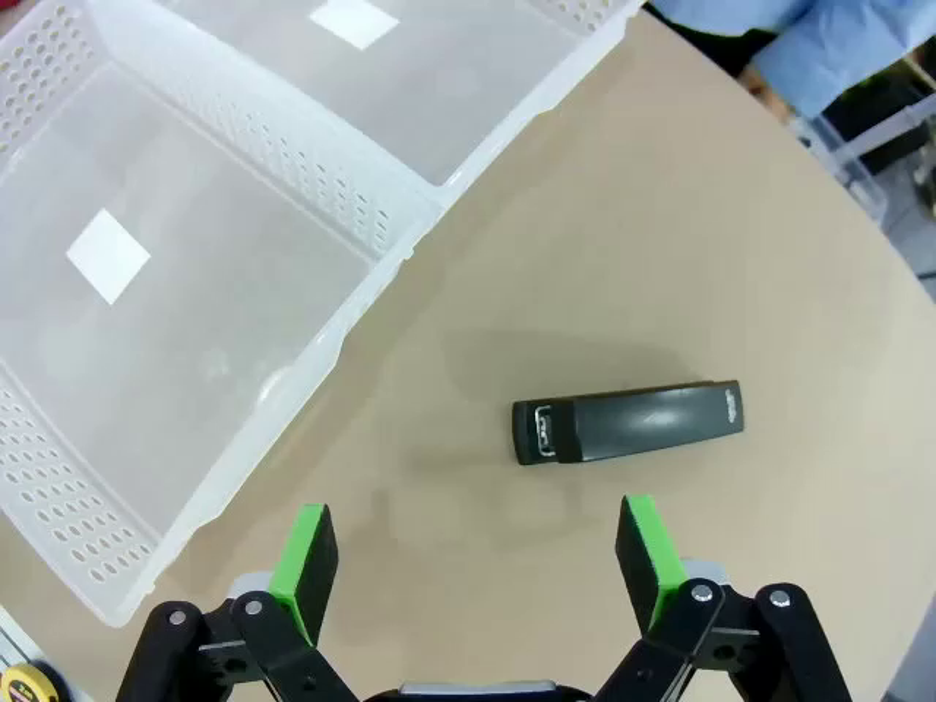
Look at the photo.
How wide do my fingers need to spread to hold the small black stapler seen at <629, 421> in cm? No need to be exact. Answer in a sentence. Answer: I'd put it at 3 centimeters.
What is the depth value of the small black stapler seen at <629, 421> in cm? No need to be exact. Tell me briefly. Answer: 22 centimeters from the camera.
